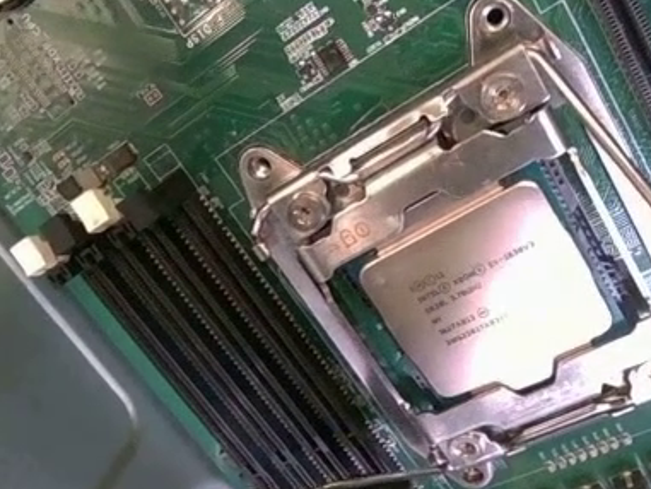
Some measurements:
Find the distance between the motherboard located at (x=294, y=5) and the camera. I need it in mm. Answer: About 135 mm from the camera.
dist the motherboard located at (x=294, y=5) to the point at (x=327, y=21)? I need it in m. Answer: Estimated: 0.007 m.
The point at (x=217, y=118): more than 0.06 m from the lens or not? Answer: Yes.
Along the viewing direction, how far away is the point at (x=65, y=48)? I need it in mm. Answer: Around 147 mm.
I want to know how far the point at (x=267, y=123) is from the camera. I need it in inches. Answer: Depth: 5.7 in.
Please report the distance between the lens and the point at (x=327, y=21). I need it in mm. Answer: The point at (x=327, y=21) sits about 135 mm away.
